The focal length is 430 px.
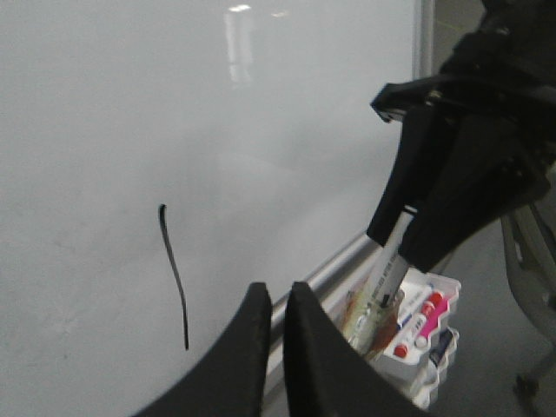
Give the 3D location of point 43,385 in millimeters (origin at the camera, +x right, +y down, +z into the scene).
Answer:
(-115, 95, 212)

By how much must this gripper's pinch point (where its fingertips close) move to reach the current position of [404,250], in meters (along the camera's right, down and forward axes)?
(0.059, -0.006, 0.082)

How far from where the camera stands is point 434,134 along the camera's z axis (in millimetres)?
208

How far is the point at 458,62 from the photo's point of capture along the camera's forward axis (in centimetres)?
20.8

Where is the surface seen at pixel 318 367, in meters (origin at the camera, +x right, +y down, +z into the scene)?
(0.007, 0.030, 0.074)

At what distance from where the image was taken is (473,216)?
201mm

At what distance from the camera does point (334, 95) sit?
1.371 ft

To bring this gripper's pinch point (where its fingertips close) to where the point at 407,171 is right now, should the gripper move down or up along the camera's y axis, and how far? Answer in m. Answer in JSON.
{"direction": "up", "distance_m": 0.043}

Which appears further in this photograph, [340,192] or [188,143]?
[340,192]

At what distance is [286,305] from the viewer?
0.318ft

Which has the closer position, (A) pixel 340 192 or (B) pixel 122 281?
(B) pixel 122 281

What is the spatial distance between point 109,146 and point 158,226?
5.7cm

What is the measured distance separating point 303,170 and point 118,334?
20.7 cm

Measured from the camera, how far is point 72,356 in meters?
0.223

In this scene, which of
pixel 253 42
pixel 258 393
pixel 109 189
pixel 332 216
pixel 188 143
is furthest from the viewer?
pixel 332 216

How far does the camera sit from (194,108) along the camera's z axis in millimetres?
272

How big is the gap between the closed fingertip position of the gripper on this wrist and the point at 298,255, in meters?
0.281

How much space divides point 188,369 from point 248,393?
252 millimetres

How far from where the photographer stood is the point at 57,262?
0.693ft

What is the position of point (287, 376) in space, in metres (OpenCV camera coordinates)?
(0.002, 0.040, 0.092)

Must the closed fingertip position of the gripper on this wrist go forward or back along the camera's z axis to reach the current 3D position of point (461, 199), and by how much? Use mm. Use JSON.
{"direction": "forward", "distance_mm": 78}

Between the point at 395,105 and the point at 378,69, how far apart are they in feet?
0.838

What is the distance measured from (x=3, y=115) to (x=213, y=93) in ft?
0.419

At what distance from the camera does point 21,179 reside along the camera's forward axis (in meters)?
0.194

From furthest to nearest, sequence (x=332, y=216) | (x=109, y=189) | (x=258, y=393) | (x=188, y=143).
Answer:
(x=332, y=216) → (x=188, y=143) → (x=109, y=189) → (x=258, y=393)

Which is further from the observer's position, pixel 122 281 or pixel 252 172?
pixel 252 172

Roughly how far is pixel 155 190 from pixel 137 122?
0.041 m
